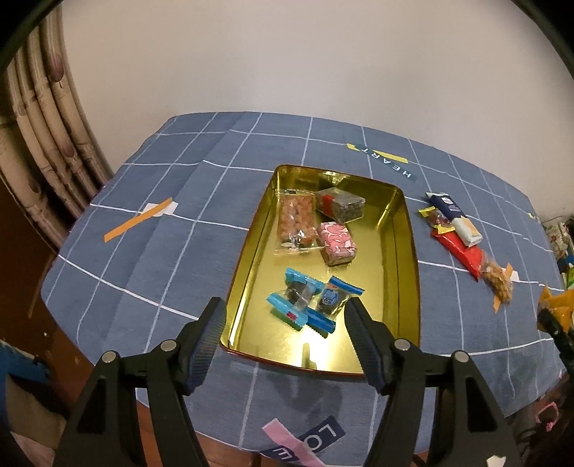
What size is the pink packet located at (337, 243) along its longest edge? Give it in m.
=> 0.052m
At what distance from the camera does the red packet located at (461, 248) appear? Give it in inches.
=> 10.1in
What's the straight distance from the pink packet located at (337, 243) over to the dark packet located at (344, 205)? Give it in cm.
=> 4.6cm
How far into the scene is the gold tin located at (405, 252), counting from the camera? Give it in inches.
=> 9.2in
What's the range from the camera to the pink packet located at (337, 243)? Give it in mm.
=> 244mm
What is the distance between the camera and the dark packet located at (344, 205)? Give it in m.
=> 0.249m
